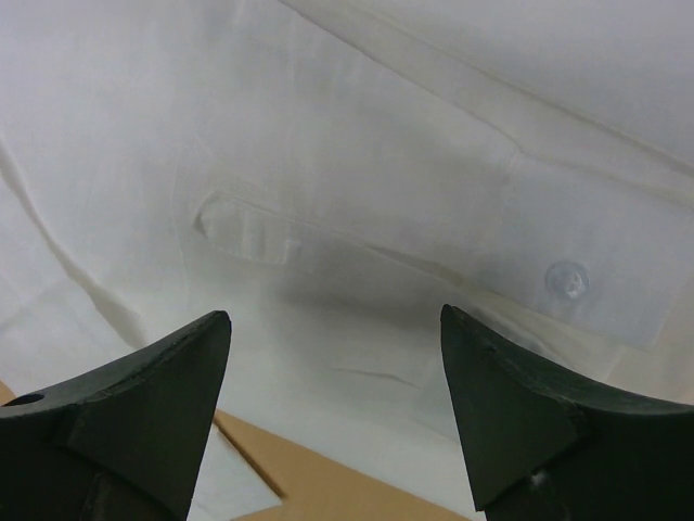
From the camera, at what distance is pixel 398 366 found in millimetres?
168

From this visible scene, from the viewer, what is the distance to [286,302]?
6.66 inches

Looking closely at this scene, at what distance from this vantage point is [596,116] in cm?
11.5

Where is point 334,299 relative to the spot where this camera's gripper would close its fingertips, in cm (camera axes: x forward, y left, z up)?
(1.3, 0.0, 0.6)

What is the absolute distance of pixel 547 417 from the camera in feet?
0.23

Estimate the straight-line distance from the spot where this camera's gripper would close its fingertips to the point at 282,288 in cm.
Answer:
2.9

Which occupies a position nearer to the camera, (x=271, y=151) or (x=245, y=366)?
(x=271, y=151)

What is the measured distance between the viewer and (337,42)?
123mm

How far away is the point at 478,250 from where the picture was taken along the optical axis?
13.8 cm

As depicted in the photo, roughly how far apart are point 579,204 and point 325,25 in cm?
9.0

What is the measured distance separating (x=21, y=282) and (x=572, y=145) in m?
0.24

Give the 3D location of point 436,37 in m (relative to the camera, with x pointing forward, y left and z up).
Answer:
(0.117, -0.024, 0.062)

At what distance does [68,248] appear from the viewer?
186 mm

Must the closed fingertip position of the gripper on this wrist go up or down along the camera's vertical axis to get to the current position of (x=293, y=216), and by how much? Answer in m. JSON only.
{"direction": "up", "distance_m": 0.036}

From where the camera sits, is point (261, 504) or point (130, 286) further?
point (261, 504)

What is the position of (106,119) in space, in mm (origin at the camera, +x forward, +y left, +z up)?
(152, 87, 51)

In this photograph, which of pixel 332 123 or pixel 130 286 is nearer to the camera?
pixel 332 123

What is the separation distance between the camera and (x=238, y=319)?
7.09 inches

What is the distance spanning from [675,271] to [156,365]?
14.5cm

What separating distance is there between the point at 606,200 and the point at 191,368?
12.5cm

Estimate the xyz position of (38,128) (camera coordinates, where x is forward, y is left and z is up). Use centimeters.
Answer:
(16.0, 11.7, 5.1)

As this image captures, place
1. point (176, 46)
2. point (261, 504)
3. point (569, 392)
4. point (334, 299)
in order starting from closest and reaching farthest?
point (569, 392), point (176, 46), point (334, 299), point (261, 504)

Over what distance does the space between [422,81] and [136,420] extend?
0.365 feet

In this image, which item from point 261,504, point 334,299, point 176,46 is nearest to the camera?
point 176,46

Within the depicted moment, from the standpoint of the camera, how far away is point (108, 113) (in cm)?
15.0

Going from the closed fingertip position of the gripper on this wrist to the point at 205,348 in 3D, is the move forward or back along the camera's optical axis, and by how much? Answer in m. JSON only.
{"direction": "back", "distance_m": 0.026}

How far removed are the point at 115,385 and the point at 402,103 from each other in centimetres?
10.3
